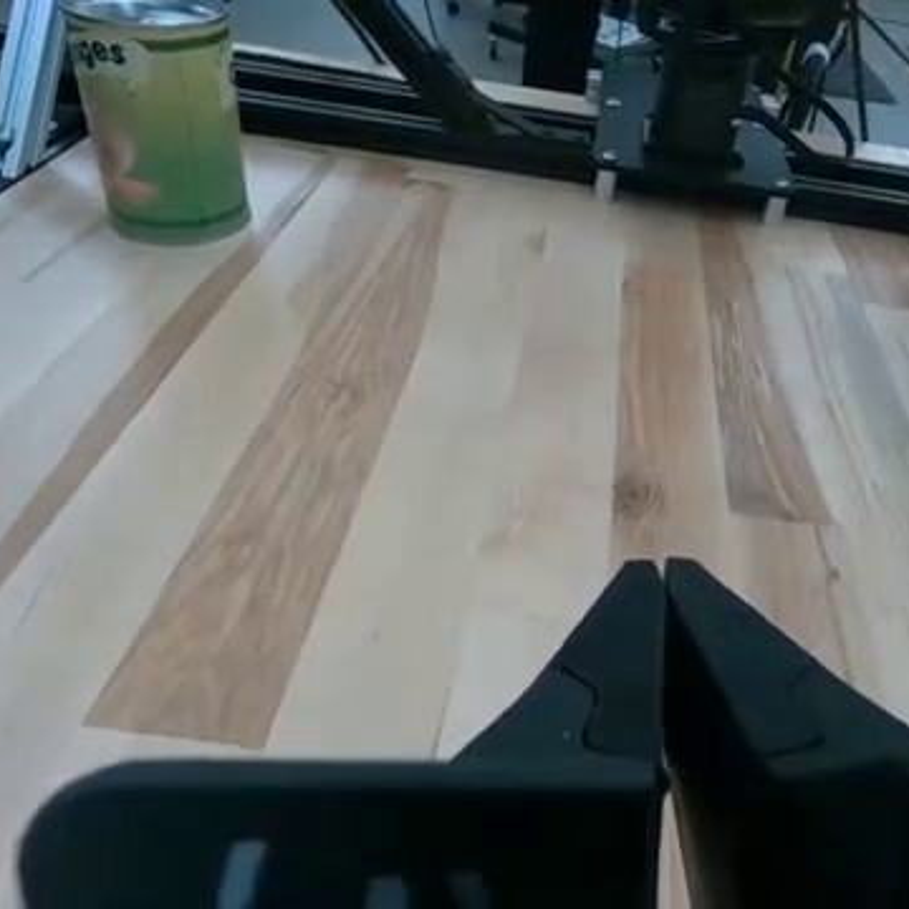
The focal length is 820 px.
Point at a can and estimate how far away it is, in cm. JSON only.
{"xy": [150, 49], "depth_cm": 34.3}
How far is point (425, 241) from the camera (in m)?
0.443
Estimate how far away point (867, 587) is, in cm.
28.6
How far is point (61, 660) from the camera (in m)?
0.224
